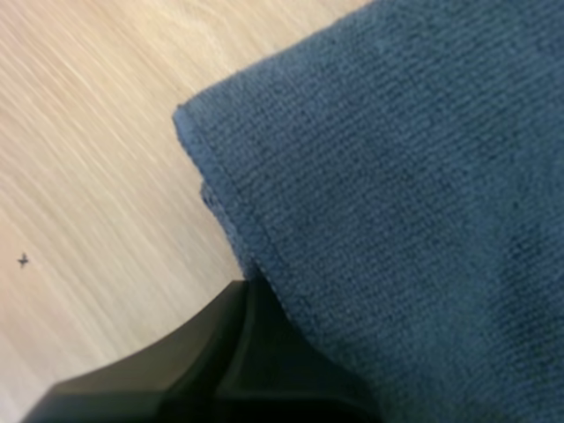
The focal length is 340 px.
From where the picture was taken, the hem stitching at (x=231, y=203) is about 9.0 cm away.
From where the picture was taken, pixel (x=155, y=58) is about 14.3 cm away.
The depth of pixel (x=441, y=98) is 9.5 cm.
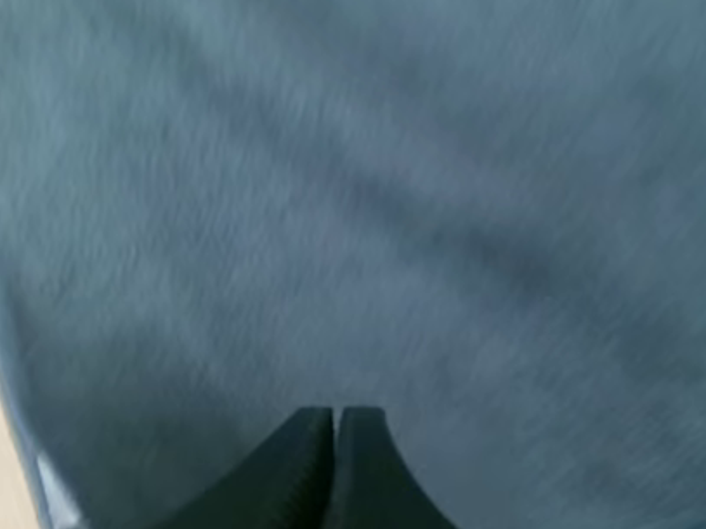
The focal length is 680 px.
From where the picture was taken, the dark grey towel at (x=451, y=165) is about 18.5 cm away.
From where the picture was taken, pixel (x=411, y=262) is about 18.5 cm away.
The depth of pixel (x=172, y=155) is 19.8 cm.
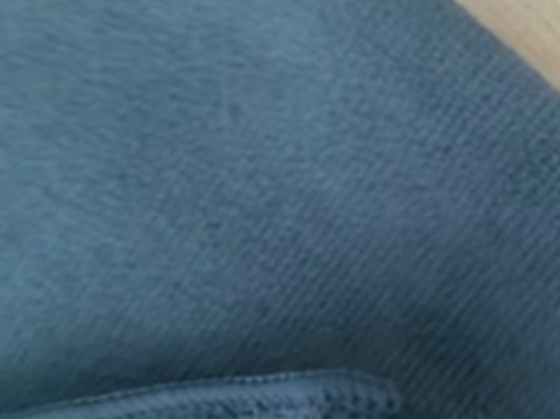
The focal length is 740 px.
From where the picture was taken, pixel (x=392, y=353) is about 13.8 cm away.
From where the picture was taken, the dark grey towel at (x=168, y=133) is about 15.1 cm away.
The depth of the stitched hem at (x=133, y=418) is 15.5 cm.
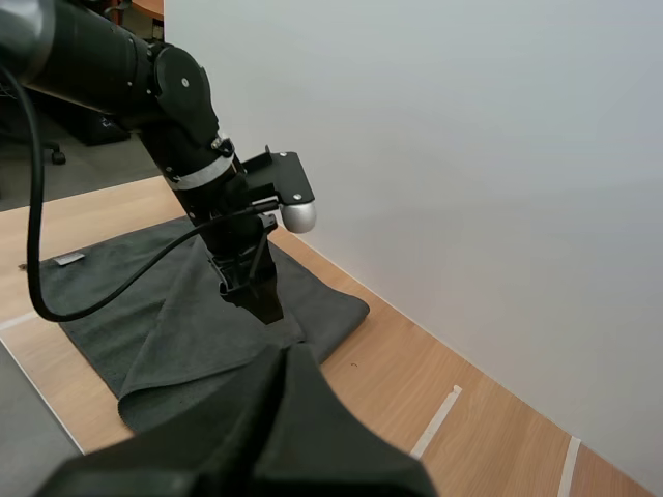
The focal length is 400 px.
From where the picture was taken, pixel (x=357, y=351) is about 57.6 cm away.
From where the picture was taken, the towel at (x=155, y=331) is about 50.5 cm away.
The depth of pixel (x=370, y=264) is 67.0 cm.
